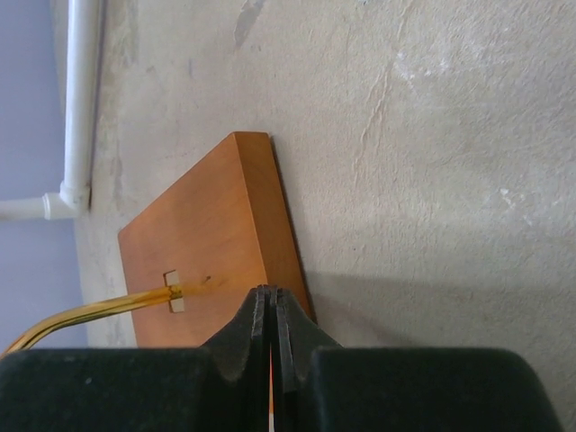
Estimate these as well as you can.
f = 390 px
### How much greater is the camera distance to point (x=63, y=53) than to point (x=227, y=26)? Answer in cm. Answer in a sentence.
Depth difference is 36.9 centimeters.

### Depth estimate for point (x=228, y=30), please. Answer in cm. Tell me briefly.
Around 20.2 centimeters.

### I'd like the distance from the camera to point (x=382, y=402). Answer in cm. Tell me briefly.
Close to 3.1 centimeters.

